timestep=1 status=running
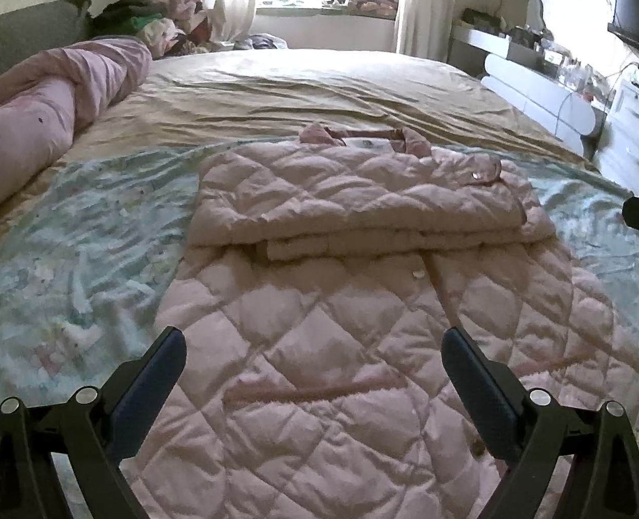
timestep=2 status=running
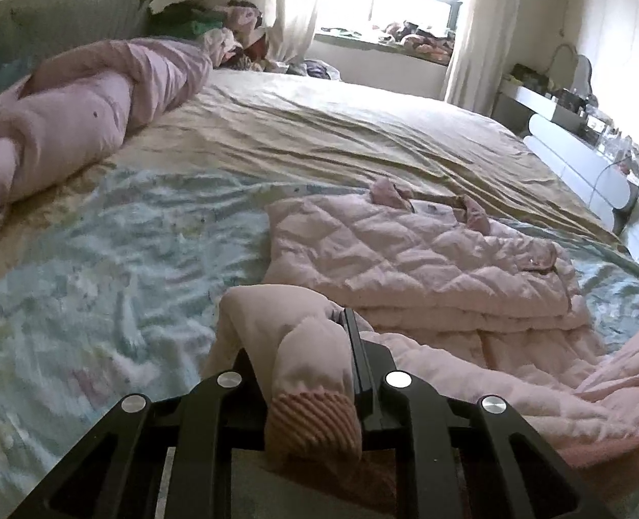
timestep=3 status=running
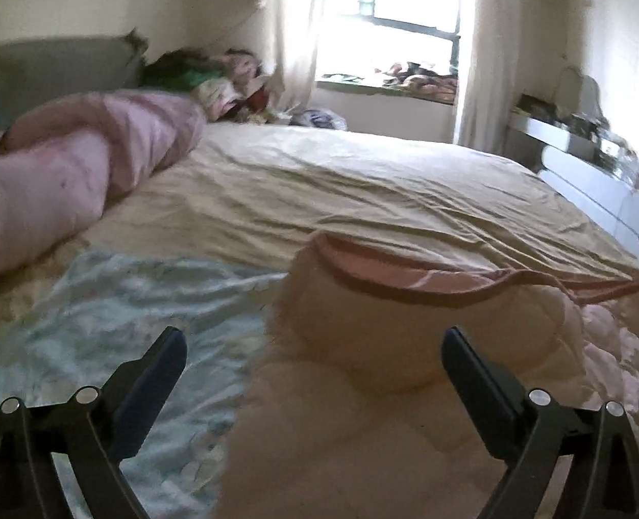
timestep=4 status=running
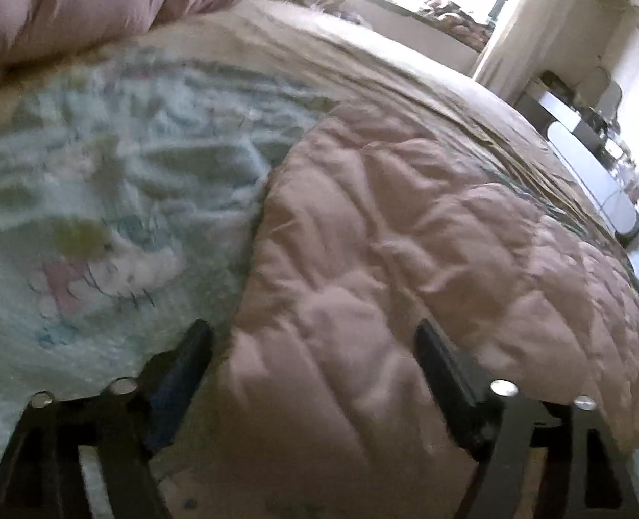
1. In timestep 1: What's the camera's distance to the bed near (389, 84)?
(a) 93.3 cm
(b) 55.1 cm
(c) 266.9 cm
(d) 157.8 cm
a
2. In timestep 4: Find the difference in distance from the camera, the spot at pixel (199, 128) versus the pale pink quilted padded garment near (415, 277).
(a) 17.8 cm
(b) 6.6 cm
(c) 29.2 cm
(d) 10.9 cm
a
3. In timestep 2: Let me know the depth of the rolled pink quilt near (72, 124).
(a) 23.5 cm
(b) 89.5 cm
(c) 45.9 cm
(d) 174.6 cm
c
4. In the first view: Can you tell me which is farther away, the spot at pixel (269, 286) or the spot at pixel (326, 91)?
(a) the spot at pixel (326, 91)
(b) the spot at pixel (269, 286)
a
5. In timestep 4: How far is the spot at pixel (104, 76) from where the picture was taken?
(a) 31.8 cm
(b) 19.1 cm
a
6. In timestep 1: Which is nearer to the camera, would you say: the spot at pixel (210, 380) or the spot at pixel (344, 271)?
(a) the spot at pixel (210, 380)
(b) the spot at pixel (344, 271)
a
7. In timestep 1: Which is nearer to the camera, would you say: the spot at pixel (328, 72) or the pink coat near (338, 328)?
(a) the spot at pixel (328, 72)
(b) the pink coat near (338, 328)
b
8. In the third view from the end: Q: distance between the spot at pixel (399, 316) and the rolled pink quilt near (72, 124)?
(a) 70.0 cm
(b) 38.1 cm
a
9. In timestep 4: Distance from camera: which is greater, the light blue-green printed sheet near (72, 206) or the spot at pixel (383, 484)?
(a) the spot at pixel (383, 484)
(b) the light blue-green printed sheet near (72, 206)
b
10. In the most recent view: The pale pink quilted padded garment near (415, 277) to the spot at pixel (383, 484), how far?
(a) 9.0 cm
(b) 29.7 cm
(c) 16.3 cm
a
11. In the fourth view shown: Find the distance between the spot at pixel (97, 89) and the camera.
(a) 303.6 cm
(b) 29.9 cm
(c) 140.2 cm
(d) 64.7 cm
b
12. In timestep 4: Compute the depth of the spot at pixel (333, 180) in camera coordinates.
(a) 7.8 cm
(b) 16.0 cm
b
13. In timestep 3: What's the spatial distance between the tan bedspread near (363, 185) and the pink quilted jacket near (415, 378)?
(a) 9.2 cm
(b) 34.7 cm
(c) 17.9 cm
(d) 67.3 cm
d
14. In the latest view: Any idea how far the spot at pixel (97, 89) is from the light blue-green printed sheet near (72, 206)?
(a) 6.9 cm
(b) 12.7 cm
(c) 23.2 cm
c
